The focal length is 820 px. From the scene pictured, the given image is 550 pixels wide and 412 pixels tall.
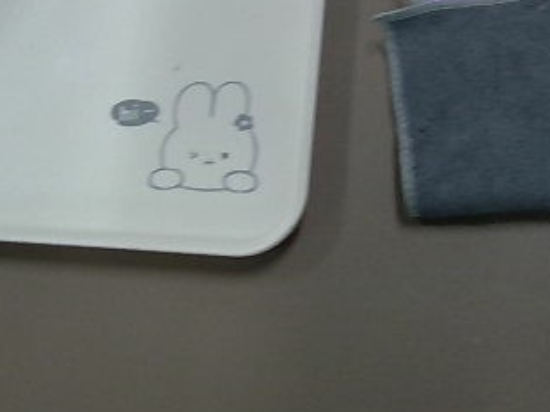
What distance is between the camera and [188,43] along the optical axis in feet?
1.536

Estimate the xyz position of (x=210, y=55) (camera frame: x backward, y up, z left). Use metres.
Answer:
(-0.462, 0.085, 0.037)

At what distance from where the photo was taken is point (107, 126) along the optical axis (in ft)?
1.529

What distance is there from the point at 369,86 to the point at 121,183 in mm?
146

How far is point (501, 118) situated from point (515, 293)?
86mm

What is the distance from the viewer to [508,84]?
407 mm

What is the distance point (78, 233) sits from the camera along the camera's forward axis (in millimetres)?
450

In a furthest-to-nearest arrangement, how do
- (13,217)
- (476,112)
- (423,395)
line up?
(13,217) > (476,112) > (423,395)

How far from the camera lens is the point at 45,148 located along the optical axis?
18.57 inches

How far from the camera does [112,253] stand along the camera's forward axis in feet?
1.459

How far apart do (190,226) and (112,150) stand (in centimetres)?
6.8

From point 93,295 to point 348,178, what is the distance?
149 mm

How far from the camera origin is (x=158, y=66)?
0.468 m

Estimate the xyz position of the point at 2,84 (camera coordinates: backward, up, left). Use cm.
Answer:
(-49.3, 7.3, 16.4)

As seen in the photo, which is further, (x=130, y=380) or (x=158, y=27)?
(x=158, y=27)

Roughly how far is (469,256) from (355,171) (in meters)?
0.072

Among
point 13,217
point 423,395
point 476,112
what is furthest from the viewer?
point 13,217

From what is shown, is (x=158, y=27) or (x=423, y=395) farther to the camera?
(x=158, y=27)

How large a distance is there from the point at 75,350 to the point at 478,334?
20.5 centimetres

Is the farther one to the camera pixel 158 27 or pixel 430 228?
pixel 158 27

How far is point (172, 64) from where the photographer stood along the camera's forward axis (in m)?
0.466

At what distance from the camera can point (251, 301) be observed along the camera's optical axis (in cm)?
41.8

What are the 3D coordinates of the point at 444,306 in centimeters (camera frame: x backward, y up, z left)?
(-39.3, -4.8, -8.1)
